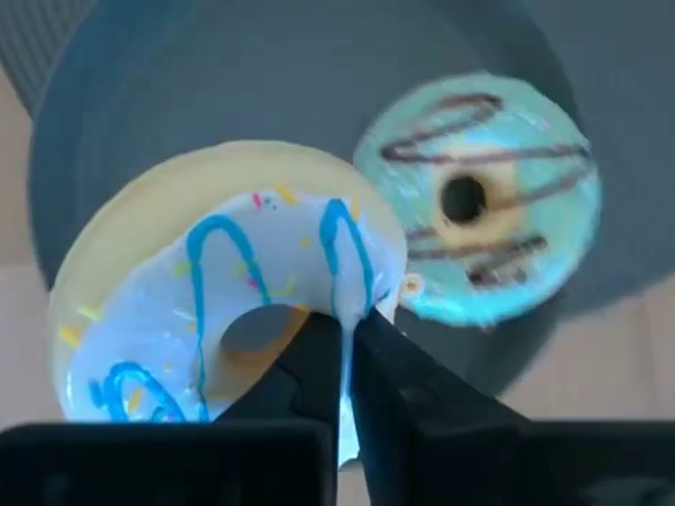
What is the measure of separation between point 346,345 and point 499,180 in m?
0.082

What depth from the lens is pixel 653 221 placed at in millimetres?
185

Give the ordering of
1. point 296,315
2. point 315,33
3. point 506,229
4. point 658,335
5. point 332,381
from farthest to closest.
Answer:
point 658,335 > point 315,33 > point 506,229 > point 296,315 > point 332,381

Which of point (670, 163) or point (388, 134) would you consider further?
point (670, 163)

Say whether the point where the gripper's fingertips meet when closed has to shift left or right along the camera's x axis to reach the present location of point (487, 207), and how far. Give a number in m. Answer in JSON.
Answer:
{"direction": "right", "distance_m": 0.043}

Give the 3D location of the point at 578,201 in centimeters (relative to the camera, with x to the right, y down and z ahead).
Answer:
(7.1, -1.5, 14.0)

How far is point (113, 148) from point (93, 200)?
0.020 m

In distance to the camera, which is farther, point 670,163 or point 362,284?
point 670,163

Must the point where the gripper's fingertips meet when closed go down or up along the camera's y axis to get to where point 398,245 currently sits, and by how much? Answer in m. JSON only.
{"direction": "up", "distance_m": 0.020}

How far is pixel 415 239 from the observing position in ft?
0.469

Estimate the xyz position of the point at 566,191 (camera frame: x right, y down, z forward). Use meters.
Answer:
(0.067, -0.018, 0.140)

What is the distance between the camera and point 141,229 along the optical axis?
86 mm

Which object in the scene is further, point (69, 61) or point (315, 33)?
point (315, 33)

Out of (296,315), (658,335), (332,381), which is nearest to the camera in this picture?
(332,381)

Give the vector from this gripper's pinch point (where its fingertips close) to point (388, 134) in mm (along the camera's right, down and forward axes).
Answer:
(13, -56, 35)

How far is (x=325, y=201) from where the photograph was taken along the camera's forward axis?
9.1 cm

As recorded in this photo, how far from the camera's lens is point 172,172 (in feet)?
0.298

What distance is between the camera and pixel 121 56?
154 millimetres

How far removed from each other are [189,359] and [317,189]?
1.72 inches

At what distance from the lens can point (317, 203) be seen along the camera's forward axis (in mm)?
91

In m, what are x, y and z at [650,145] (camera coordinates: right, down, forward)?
(0.120, -0.041, 0.184)

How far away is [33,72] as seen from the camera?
0.158 metres

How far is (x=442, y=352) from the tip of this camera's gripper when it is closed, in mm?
72

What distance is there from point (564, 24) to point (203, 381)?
182 millimetres

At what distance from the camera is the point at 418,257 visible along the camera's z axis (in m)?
0.142

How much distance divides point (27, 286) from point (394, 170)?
0.454 feet

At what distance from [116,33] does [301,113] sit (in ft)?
0.223
